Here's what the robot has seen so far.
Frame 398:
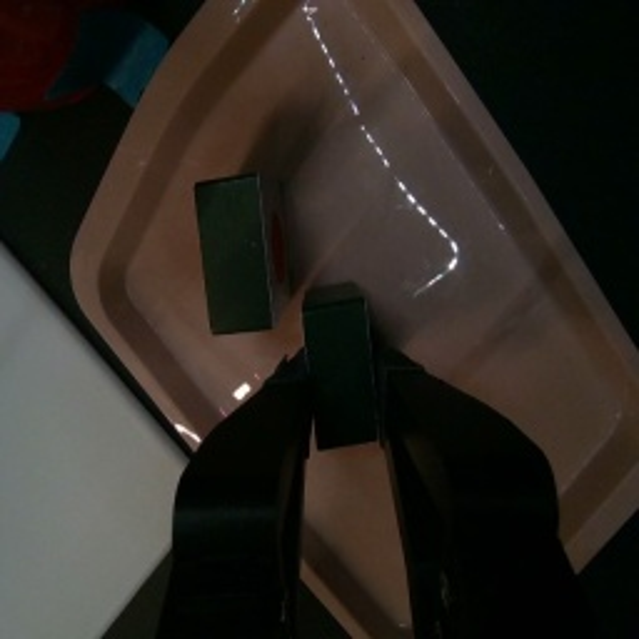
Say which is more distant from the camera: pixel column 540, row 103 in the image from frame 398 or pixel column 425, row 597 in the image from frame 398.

pixel column 540, row 103 in the image from frame 398

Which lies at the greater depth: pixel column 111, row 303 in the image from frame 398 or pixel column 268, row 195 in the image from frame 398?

pixel column 111, row 303 in the image from frame 398

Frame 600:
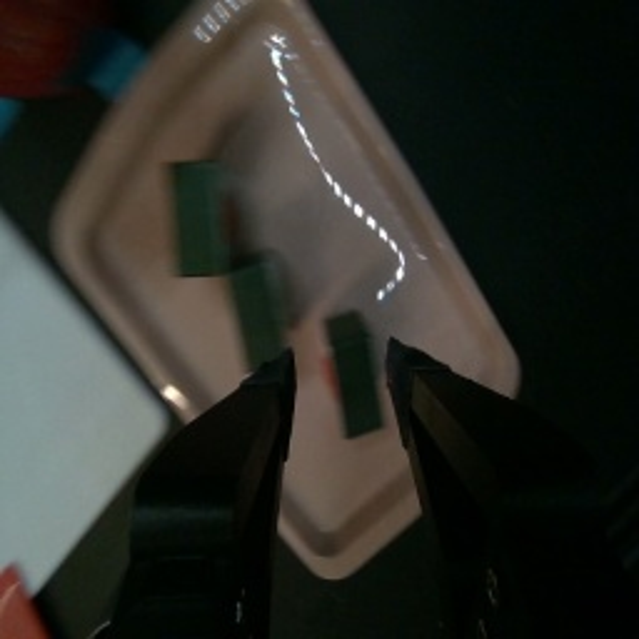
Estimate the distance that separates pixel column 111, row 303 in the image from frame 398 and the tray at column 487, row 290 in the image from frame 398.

15.4 centimeters

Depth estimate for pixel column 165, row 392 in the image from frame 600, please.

20.7 centimeters

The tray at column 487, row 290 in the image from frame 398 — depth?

15.5 centimeters

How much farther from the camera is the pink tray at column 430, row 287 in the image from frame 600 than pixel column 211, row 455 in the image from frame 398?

13.0 centimeters

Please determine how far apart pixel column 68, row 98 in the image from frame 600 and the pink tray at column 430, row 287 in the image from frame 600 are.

19.3 centimeters

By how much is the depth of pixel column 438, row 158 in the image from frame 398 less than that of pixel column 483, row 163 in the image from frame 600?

5.6 centimeters

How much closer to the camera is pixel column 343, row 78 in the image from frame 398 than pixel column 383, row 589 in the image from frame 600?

9.7 centimeters

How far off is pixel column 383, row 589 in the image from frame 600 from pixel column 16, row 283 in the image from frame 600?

24.4 centimeters

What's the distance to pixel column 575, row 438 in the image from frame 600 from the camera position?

23.3 centimeters

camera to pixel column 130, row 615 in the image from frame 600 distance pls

6.5 centimeters

